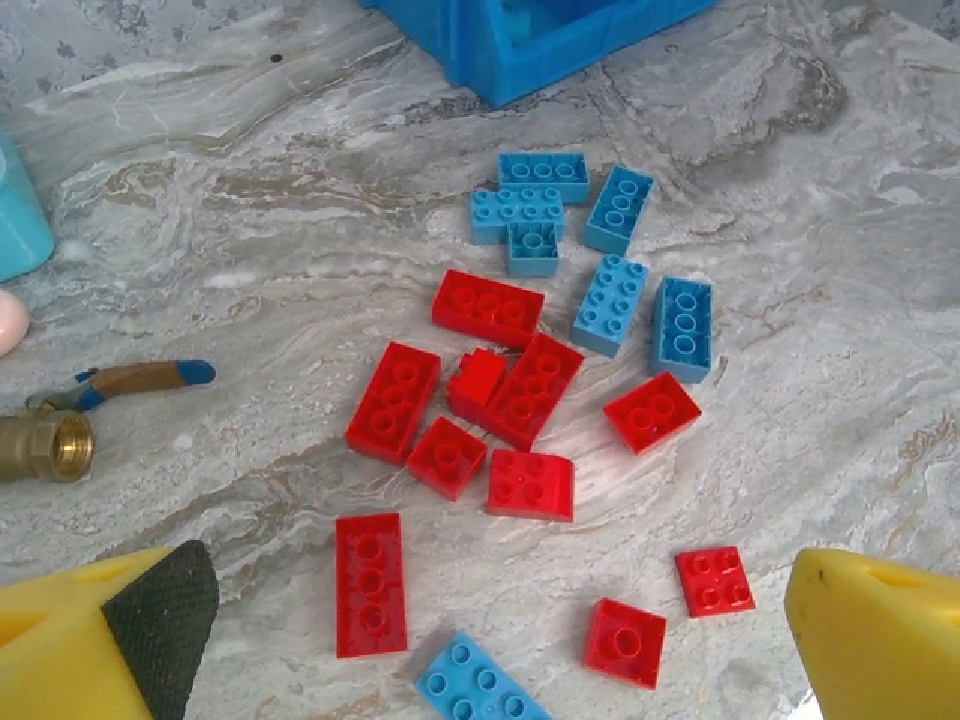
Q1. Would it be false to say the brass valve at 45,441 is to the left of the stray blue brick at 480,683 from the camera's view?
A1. No

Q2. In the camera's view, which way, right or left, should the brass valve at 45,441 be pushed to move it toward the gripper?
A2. Right

